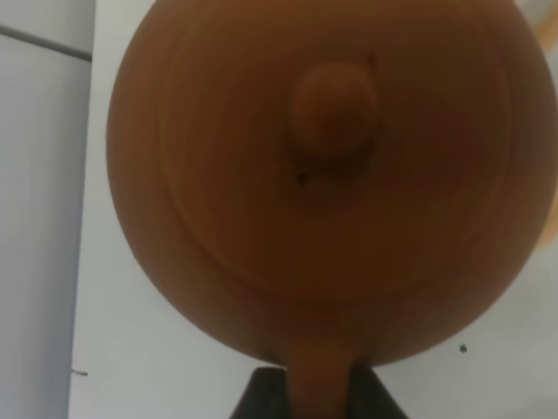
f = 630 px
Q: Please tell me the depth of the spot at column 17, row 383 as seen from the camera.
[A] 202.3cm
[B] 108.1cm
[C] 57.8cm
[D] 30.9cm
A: [D] 30.9cm
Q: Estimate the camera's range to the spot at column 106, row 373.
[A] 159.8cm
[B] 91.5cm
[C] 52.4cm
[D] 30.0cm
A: [D] 30.0cm
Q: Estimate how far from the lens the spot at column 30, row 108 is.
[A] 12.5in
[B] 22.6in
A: [A] 12.5in
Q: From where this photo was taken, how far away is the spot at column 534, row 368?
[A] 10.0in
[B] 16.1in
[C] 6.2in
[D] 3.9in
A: [A] 10.0in
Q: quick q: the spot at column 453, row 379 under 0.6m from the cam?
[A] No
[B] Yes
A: [B] Yes
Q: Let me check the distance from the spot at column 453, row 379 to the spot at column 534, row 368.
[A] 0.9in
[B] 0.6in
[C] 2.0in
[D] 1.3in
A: [D] 1.3in
